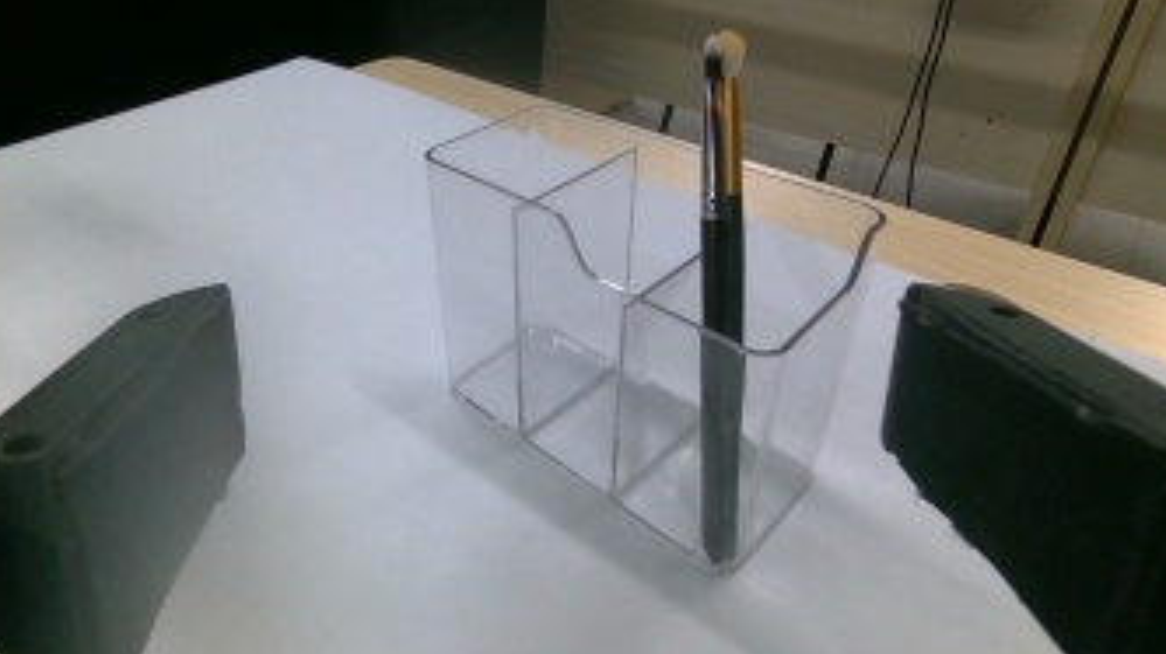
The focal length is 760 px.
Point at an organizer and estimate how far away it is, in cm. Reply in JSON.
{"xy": [583, 347], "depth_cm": 22.5}
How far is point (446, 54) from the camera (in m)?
1.31
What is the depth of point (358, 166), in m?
0.48
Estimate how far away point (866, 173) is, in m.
1.76
